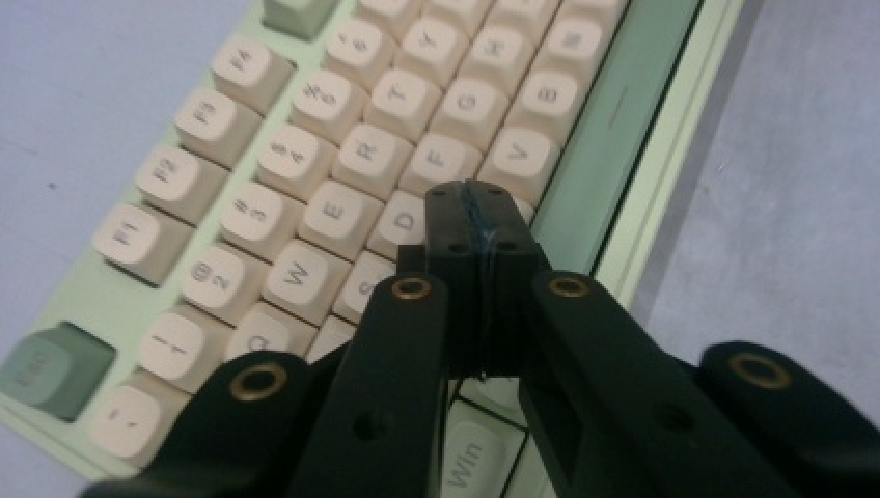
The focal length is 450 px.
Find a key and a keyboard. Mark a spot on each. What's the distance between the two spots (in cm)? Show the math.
Key: pixel (138, 239), depth: about 11.5 cm
Keyboard: pixel (364, 98), depth: about 12.7 cm
Offset across the image: about 6.9 cm
Depth offset = 12.7 - 11.5 = 1.2 cm
Straight-line distance = sqrt(offset across the image^2 + depth offset^2) = sqrt(6.9^2 + 1.2^2) = 7.0 cm
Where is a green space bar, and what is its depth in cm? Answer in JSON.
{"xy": [600, 158], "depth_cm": 11.3}
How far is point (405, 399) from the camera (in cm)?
5.5
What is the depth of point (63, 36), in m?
0.199
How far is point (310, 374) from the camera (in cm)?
6.3
